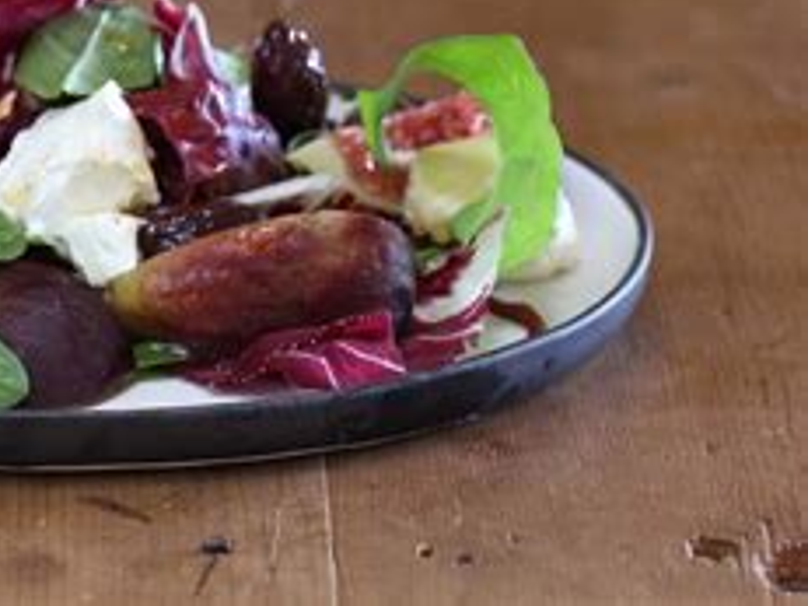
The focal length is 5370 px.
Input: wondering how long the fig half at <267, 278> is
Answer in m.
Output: Around 0.057 metres
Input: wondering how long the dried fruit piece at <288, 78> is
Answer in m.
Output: Around 0.024 metres
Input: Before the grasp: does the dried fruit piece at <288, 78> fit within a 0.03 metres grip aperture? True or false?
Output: True
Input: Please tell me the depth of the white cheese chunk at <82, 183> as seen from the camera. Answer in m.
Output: Around 1.033 metres
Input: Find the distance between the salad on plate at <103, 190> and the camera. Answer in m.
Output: Around 1.035 metres
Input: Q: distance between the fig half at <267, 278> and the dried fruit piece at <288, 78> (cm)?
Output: Around 8.7 centimetres
